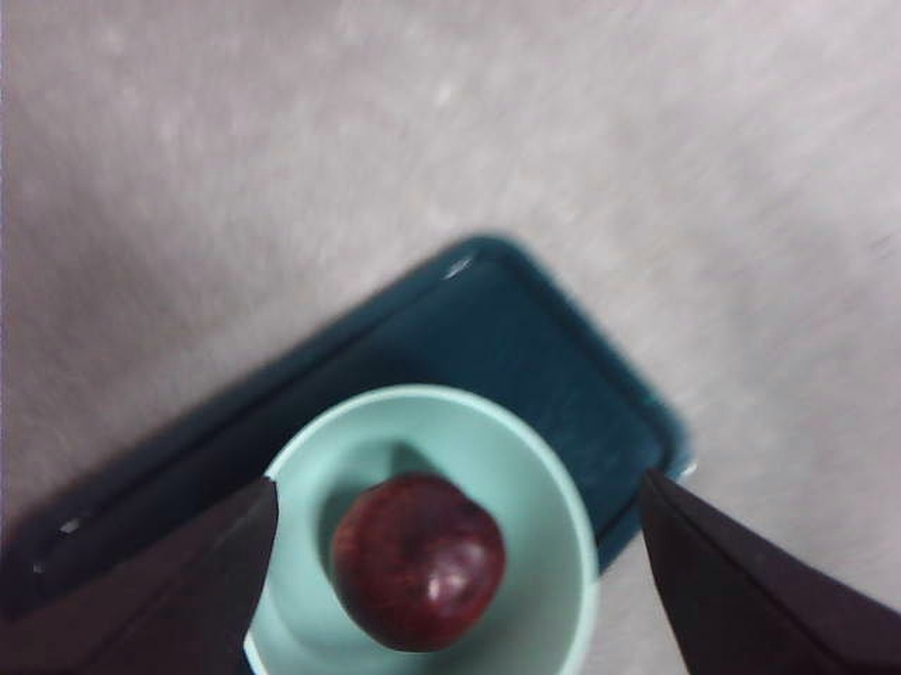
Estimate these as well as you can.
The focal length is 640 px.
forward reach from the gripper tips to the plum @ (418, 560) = 7.2 cm
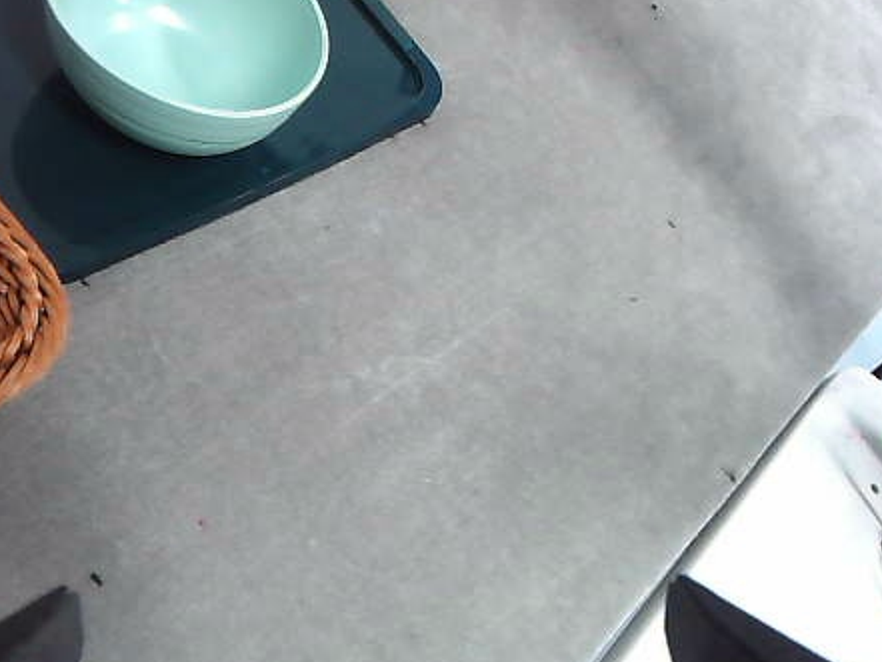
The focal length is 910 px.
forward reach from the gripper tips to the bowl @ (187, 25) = 36.8 cm
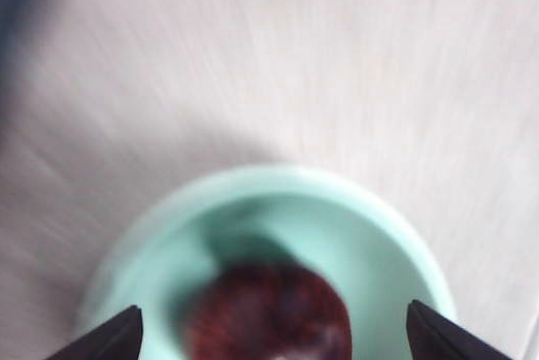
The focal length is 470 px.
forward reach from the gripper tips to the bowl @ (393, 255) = 4.5 cm
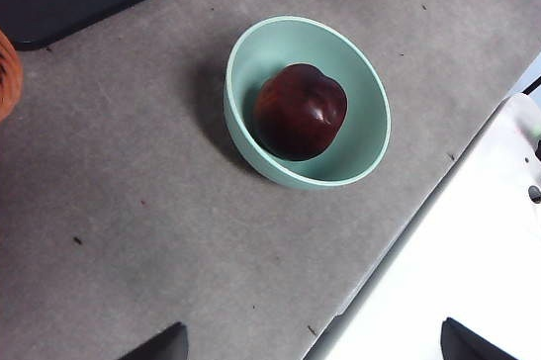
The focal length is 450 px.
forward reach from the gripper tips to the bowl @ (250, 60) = 22.5 cm
